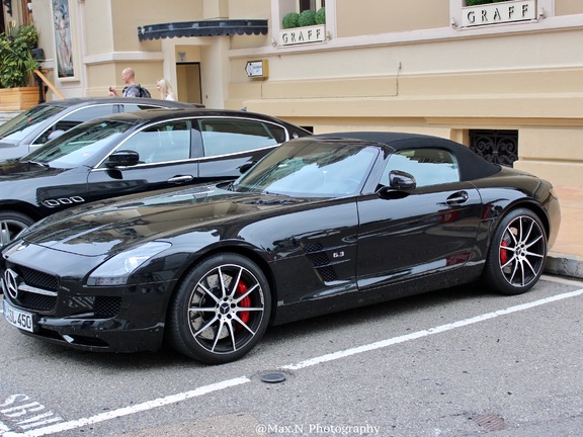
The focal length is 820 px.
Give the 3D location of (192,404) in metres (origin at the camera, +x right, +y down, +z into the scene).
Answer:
(-0.56, 1.05, 4.61)

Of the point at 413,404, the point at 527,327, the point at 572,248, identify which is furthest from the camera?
the point at 572,248

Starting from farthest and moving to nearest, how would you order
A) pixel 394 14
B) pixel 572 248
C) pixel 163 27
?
pixel 163 27, pixel 394 14, pixel 572 248

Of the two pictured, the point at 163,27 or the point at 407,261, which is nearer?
the point at 407,261

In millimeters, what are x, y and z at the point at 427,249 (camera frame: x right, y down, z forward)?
(1038, 235, 6240)

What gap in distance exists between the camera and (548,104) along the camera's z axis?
451 inches

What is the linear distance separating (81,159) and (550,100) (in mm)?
6751

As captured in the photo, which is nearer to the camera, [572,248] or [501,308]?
[501,308]

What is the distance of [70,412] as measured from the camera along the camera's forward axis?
14.8 feet

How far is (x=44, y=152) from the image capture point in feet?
28.0

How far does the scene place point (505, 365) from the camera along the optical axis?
5176 millimetres

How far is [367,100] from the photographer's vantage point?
1408 centimetres

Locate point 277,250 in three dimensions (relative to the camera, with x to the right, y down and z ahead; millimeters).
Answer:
(-91, 213, 5469)

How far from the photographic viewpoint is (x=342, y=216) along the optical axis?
5.84m

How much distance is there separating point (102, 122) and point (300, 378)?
14.5 feet

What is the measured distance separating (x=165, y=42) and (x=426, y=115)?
6689mm

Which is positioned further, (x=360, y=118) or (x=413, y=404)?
(x=360, y=118)

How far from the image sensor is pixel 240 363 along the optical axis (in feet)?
17.4

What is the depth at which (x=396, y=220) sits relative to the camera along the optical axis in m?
6.04

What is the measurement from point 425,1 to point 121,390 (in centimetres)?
988

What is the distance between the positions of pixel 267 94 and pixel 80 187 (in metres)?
8.95

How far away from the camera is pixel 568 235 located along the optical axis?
8649 millimetres

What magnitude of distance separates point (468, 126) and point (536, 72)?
147 cm
